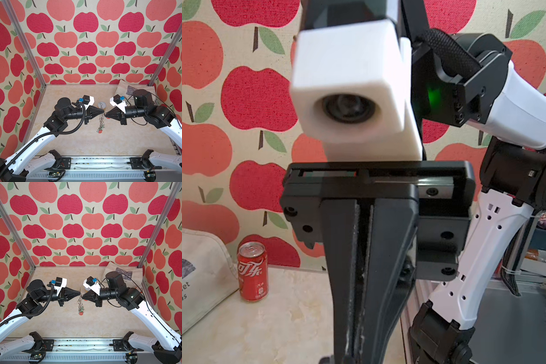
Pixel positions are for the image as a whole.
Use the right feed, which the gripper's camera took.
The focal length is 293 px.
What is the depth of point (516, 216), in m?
0.413
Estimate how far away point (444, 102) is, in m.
0.227
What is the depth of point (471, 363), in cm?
55.5
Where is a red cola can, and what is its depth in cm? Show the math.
Position in the image: (252, 271)
Endpoints: (252, 241), (252, 301)
Span in pixels = 301 - 241 = 60 px
True span ~ 12.7 cm
Distance from the camera = focal length * true span / span in pixels = 293 * 12.7 / 60 = 62.0 cm
